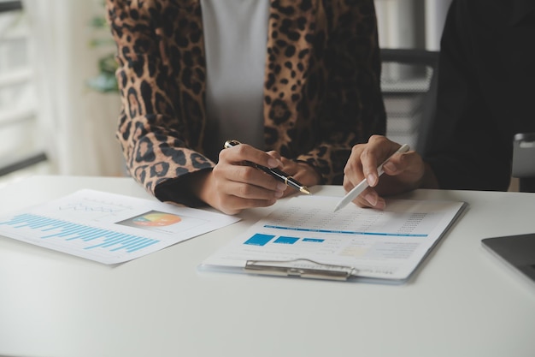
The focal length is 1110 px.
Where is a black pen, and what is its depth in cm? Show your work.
Location: (274, 172)
Endpoints: (225, 141), (309, 193)
Size in pixels = √((309 - 225)² + (193 - 141)²) = 99 px
Physical size ≈ 11.9 cm
Depth = focal length · physical size / size in pixels = 1110 · 11.9 / 99 = 133.4 cm
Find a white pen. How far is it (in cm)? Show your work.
Location: (365, 181)
Endpoints: (334, 211), (408, 145)
Size in pixels = √((408 - 334)² + (211 - 145)²) = 99 px
Physical size ≈ 11.6 cm
Depth = focal length · physical size / size in pixels = 1110 · 11.6 / 99 = 130.1 cm
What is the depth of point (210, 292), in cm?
110.5
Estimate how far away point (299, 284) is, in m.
1.109
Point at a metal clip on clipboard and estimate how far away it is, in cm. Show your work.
Location: (300, 269)
Endpoints: (245, 265), (355, 272)
Size in pixels = √((355 - 245)² + (272 - 265)²) = 110 px
Physical size ≈ 11.3 cm
Depth = focal length · physical size / size in pixels = 1110 · 11.3 / 110 = 114.0 cm
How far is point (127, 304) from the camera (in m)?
1.090
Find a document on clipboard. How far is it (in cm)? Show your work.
Location: (338, 240)
Endpoints: (199, 265), (453, 222)
Size in pixels = √((453 - 199)² + (265 - 222)²) = 258 px
Physical size ≈ 28.2 cm
Depth = focal length · physical size / size in pixels = 1110 · 28.2 / 258 = 121.3 cm
